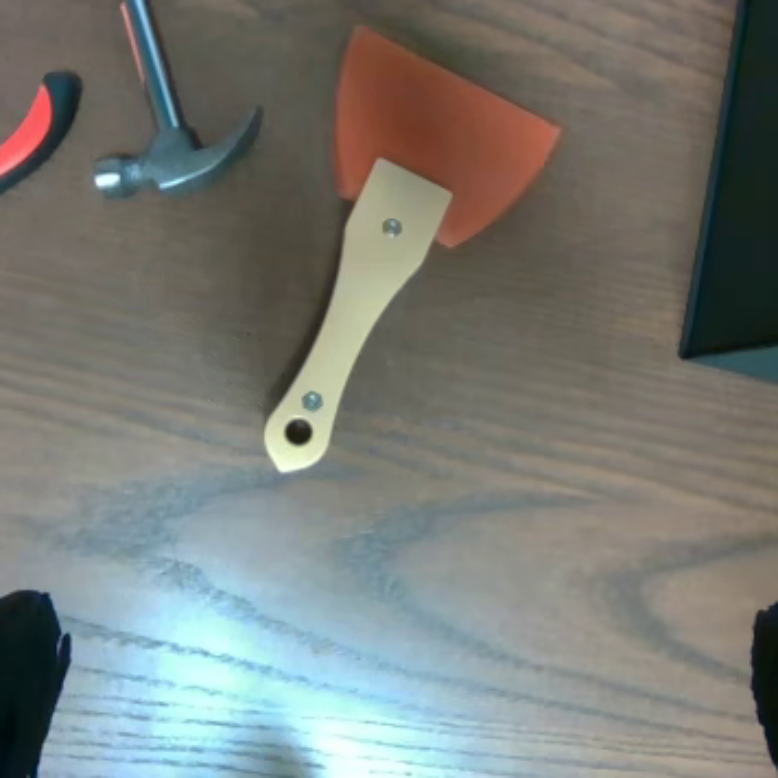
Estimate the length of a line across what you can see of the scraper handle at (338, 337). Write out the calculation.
Physical span ~ 12.7 cm
Endpoints: (277, 467), (417, 175)
Apparent span = sqrt((417 - 277)**2 + (467 - 175)**2) = 324 px
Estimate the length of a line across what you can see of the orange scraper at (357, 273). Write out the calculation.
Physical span ~ 17.4 cm
Endpoints: (267, 449), (460, 76)
Apparent span = sqrt((460 - 267)**2 + (449 - 76)**2) = 420 px
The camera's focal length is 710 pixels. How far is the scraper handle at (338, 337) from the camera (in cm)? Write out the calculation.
Depth = focal length * physical span / apparent span = 710 * 12.7 / 324 = 27.8 cm
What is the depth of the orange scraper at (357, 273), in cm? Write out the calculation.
Depth = focal length * physical span / apparent span = 710 * 17.4 / 420 = 29.4 cm
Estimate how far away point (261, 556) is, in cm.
28.0
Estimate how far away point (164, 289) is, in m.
0.28
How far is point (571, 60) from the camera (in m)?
0.31
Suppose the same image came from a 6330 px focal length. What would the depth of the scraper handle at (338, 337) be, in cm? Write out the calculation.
Depth = focal length * physical span / apparent span = 6330 * 12.7 / 324 = 248.1 cm
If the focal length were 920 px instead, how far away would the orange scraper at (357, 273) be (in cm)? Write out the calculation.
Depth = focal length * physical span / apparent span = 920 * 17.4 / 420 = 38.1 cm
